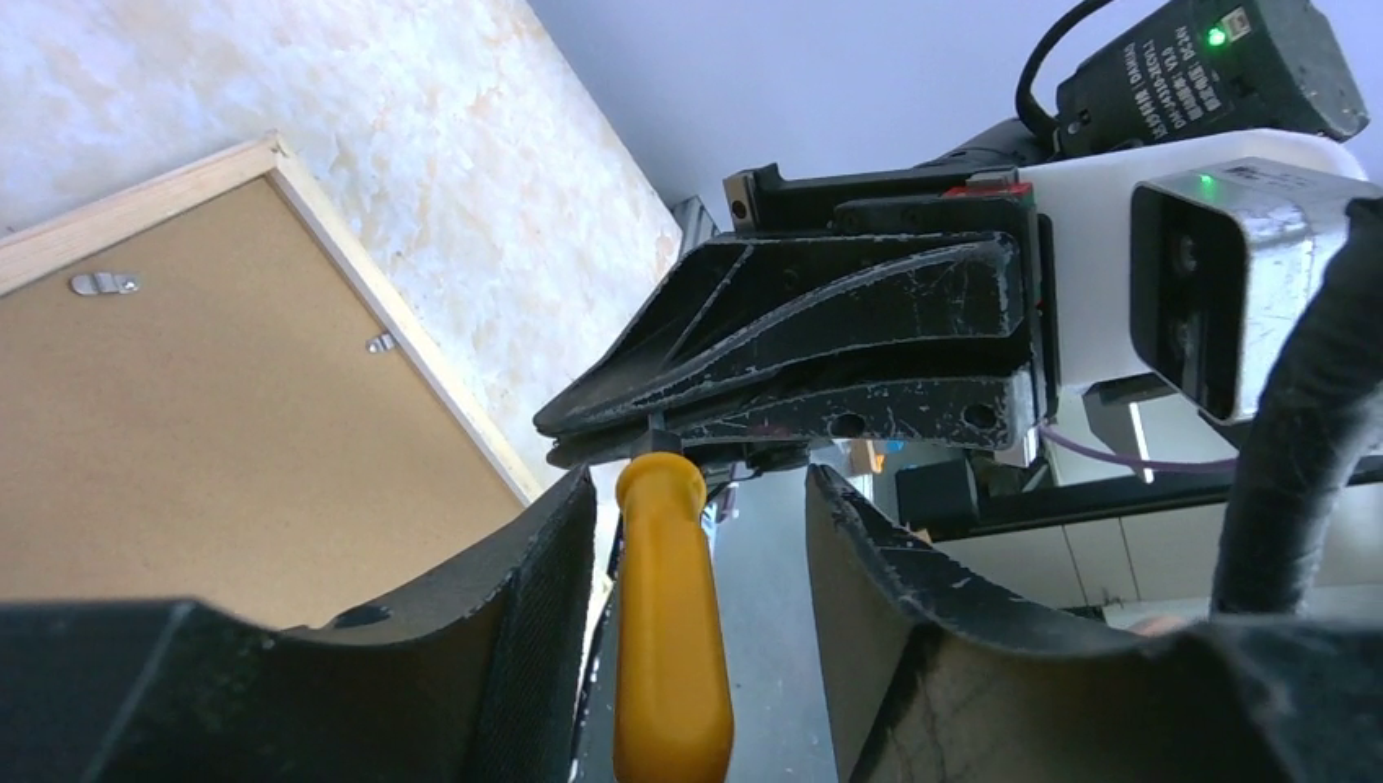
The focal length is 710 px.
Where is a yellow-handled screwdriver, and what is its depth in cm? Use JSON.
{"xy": [674, 718], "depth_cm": 9.3}
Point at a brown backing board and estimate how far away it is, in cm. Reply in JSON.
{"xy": [247, 468], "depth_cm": 30.0}
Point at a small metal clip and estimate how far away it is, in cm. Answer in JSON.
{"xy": [93, 284], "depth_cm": 26.5}
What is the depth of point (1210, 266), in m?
0.133
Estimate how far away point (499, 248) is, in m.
0.496
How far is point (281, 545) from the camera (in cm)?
30.5
